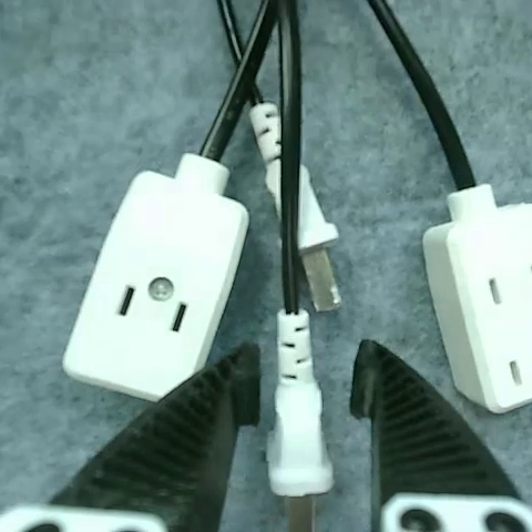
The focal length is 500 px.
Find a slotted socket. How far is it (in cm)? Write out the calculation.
Location: (504, 300)
Endpoints: (472, 188), (529, 402)
Size in pixels = √((529 − 472)² + (402 − 188)²) = 221 px
Real size ≈ 5.8 cm
Distance = focal length × real size / size in pixels = 500 × 5.8 / 221 = 13.1 cm
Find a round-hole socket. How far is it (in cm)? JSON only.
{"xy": [156, 288], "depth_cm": 11.8}
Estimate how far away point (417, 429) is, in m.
0.097
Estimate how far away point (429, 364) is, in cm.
14.8
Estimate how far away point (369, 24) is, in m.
0.144
